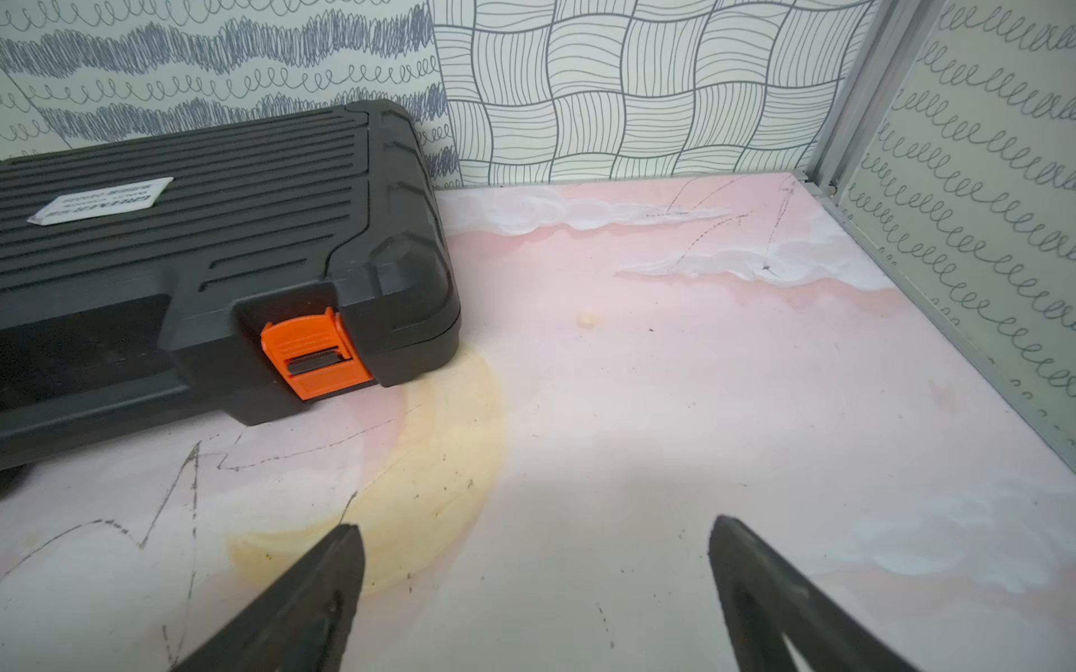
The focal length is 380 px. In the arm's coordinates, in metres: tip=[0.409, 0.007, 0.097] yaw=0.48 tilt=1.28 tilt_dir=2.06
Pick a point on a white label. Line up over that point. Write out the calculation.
White label: pixel (129, 197)
Spot straight below the gripper: (543, 622)
Offset right in the picture ≈ -0.267 m
Offset up in the picture ≈ 0.197 m
Picture right, in the arm's axes = (cos(yaw), sin(yaw)) = (cos(0.48), sin(0.48)) = (0.887, 0.462)
Picture up, in the arm's axes = (-sin(yaw), cos(yaw)) = (-0.462, 0.887)
Move = offset right × picture right + offset up × picture up = -0.267 × (0.887, 0.462) + 0.197 × (-0.462, 0.887) = (-0.328, 0.051) m
Target = tip + move = (0.409, 0.007) + (-0.328, 0.051) = (0.081, 0.058) m
Distance to move = √((-0.328)² + 0.051²) = 0.332 m
Lined up before the move (within 0.02 m)? 0.332 ≥ 0.02, so no
